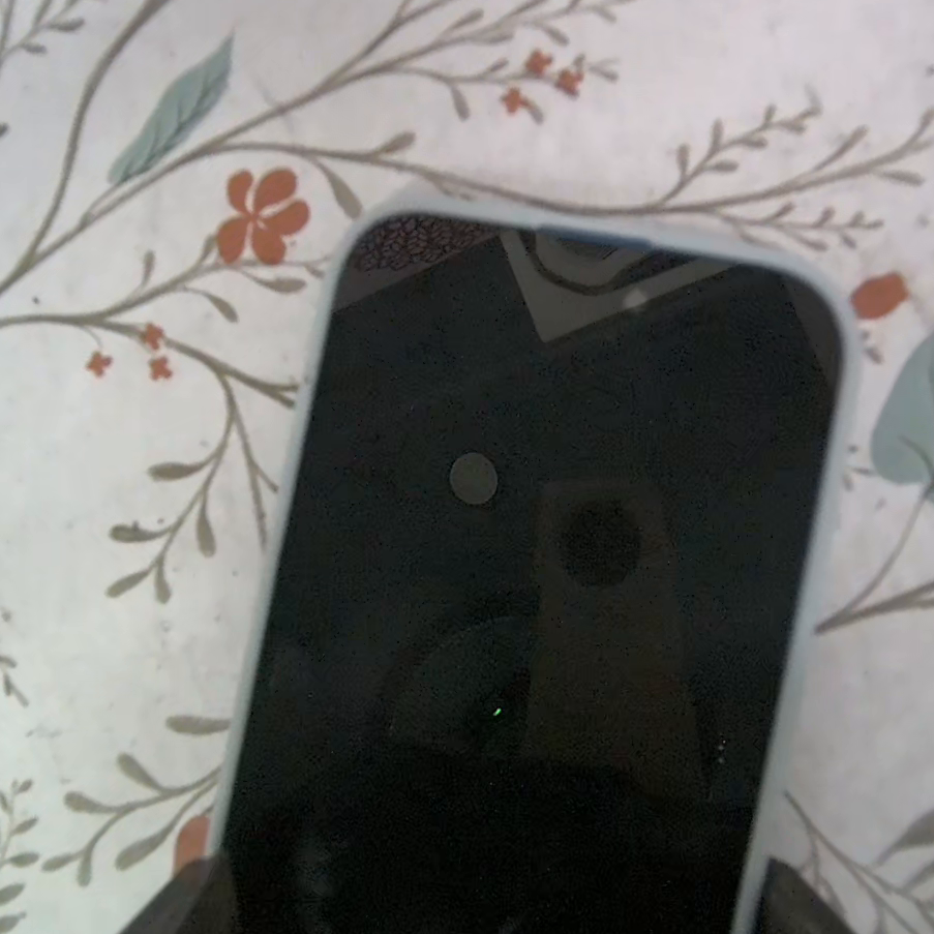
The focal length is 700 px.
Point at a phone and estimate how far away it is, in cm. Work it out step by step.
Position in the image: (513, 720)
Endpoints: (251, 645), (779, 752)
Apparent size = √((779 - 251)² + (752 - 645)²) = 539 px
Real size ≈ 7.6 cm
Depth = focal length × real size / apparent size = 700 × 7.6 / 539 = 9.9 cm
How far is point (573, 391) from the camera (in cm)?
9.7
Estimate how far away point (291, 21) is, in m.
0.11
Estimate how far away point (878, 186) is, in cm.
10.1
